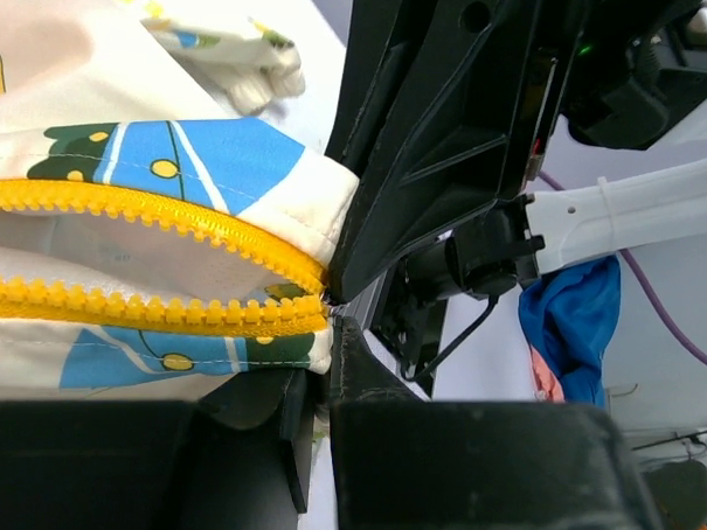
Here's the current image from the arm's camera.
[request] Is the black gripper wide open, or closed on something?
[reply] closed on the patterned fabric
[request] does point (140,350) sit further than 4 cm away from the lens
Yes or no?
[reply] yes
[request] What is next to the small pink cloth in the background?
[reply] a blue cloth
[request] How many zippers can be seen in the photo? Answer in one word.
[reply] One
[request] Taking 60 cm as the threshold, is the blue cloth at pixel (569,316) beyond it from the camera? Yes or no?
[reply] yes
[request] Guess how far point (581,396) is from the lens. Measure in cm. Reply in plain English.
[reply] Point (581,396) appears at a camera distance of 74.7 cm.
